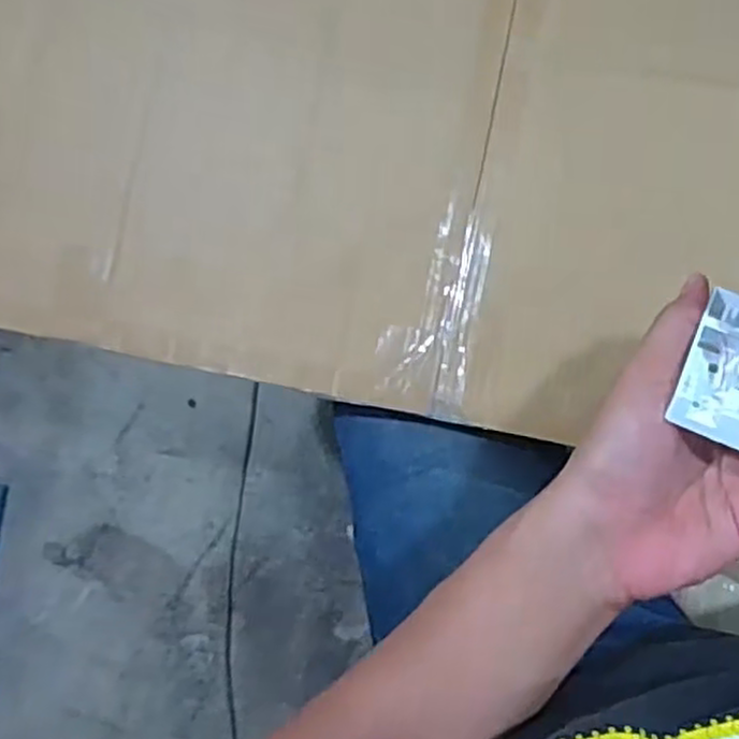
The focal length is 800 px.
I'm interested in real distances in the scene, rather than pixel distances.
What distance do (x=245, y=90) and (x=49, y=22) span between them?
0.175 m

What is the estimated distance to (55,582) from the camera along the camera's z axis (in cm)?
152.5

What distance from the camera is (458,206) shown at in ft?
1.913

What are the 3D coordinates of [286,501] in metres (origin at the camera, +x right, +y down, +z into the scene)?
(-0.122, 0.219, 1.395)

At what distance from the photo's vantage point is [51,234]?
2.283 feet

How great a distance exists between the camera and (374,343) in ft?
1.966

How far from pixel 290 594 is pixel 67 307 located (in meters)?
0.834

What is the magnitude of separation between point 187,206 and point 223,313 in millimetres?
90

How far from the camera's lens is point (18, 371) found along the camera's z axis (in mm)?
1589

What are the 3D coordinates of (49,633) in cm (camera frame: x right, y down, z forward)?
(-52.2, 45.3, 152.9)

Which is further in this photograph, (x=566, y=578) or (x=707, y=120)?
(x=707, y=120)

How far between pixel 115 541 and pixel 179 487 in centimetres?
14.8

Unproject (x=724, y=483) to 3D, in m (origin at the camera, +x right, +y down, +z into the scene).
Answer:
(0.157, 0.051, 0.330)

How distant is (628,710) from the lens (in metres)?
0.301

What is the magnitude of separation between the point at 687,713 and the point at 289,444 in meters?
1.115

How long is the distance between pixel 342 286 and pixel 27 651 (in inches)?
47.48

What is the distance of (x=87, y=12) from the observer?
710 mm

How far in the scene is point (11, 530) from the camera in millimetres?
1564

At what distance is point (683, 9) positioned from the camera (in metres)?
0.551

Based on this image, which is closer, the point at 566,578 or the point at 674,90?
the point at 566,578
